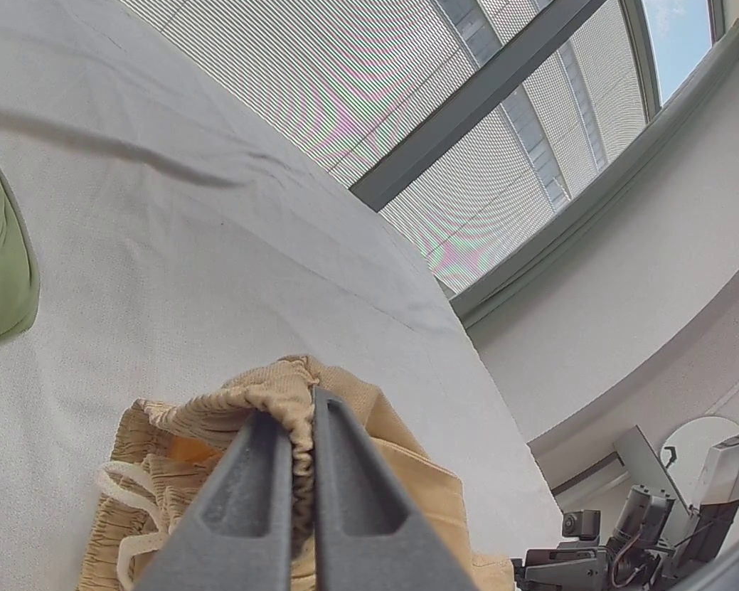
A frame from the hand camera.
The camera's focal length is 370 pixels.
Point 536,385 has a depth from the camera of 1949mm.
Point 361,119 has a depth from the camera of 1295mm.
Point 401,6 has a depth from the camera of 1008mm.
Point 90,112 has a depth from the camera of 337mm.
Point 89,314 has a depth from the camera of 242mm.
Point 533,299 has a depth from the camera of 2074mm.
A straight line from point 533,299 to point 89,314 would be 2160mm long.
